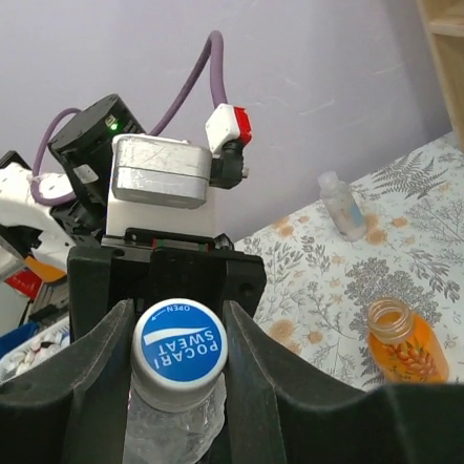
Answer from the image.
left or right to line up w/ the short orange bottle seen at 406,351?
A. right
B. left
A. right

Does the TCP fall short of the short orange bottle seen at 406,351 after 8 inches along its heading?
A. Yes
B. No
B. No

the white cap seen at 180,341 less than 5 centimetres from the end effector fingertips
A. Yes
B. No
A. Yes

